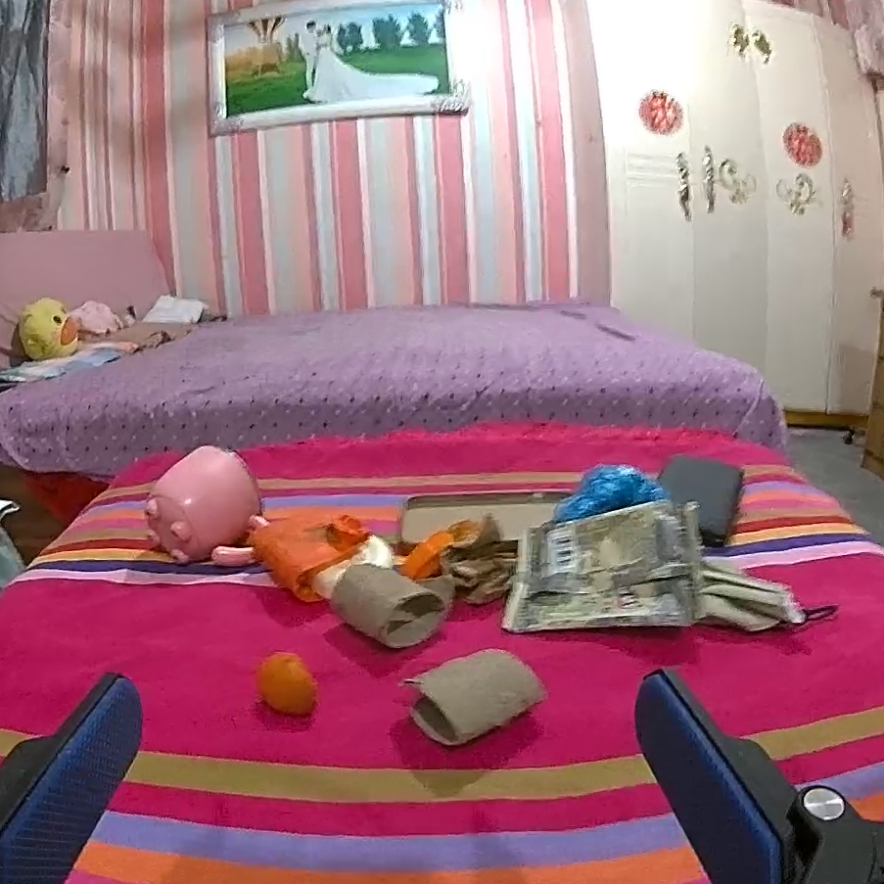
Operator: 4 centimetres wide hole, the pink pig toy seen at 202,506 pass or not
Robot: no
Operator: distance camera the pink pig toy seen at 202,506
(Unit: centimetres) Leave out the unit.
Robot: 42.8
